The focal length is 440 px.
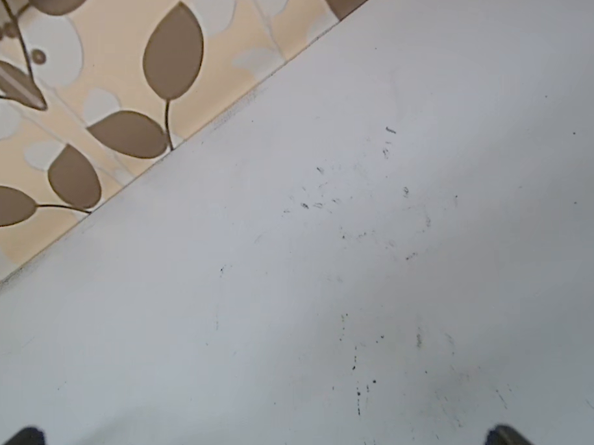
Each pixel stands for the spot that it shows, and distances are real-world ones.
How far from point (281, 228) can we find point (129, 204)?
26.1 centimetres

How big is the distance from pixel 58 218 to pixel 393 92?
1.636 feet

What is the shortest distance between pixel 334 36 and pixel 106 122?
0.310 meters

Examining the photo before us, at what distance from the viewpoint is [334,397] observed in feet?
0.989

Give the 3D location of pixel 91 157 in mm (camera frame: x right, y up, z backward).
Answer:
(-284, 85, -575)

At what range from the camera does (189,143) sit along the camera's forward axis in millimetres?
558

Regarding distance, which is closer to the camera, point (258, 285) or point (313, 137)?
point (258, 285)

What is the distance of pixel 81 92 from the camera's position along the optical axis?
1.700 feet

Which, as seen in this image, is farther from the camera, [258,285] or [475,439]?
[258,285]

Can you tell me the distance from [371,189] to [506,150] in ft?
0.339

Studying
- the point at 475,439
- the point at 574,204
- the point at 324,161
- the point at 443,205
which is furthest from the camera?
the point at 324,161

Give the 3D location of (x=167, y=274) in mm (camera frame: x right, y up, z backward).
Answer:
(-138, -50, -454)

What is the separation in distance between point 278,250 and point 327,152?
0.346ft

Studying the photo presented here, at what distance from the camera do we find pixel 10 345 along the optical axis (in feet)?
1.745

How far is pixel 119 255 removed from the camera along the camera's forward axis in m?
0.516

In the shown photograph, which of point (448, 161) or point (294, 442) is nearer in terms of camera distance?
point (294, 442)

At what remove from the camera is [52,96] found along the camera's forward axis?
511 mm

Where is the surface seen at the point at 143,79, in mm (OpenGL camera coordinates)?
(-194, 170, -531)

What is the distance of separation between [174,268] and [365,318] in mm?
222

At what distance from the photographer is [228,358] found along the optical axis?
0.359 m

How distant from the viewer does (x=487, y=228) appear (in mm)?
313

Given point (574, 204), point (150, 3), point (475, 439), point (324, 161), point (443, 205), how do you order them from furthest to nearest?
point (150, 3)
point (324, 161)
point (443, 205)
point (574, 204)
point (475, 439)

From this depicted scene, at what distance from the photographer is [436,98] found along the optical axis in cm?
39.8
